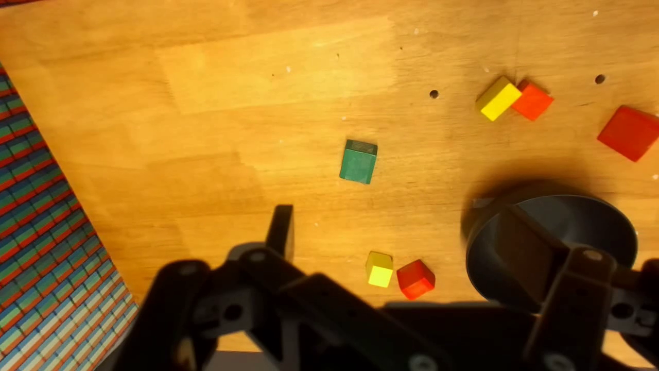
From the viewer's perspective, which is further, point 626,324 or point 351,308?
point 626,324

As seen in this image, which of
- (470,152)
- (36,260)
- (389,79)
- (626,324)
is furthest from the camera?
(36,260)

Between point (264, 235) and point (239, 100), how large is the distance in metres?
0.200

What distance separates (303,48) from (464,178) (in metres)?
0.239

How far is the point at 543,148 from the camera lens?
0.419 m

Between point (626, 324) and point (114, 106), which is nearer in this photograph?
point (626, 324)

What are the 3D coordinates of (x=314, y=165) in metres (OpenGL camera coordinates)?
(-0.021, 0.028, -0.475)

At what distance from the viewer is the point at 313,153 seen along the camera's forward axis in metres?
0.467

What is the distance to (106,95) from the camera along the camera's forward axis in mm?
470

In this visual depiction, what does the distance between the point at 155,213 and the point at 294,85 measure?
29.6cm

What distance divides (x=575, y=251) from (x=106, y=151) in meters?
0.552

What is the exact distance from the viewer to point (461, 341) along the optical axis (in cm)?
8.4

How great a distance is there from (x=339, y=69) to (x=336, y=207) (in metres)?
0.181

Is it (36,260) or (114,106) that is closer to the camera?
(114,106)

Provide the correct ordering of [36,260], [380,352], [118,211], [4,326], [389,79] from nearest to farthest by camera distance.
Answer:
[380,352] < [389,79] < [118,211] < [4,326] < [36,260]

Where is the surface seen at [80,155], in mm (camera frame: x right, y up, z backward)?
(-348, 44, -524)

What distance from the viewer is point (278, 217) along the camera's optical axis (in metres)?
0.141

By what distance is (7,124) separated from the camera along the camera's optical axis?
77.7cm

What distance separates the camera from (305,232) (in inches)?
20.95

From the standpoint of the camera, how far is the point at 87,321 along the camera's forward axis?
3.056 ft

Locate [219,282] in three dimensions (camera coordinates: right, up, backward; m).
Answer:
(-0.032, -0.027, -0.109)

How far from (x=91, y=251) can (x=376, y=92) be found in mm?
882

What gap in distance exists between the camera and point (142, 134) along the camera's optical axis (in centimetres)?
49.0
